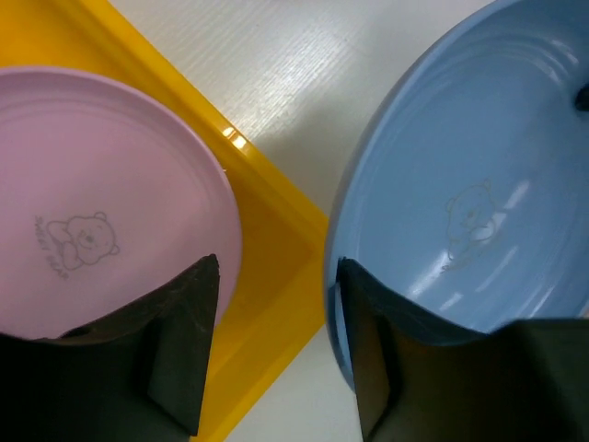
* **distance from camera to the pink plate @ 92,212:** 22.5 centimetres.
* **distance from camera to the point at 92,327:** 7.8 centimetres.
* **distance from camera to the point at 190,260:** 24.2 centimetres.
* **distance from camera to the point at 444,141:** 16.3 centimetres.
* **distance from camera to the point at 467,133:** 16.8 centimetres.
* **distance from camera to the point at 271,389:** 33.5 centimetres.
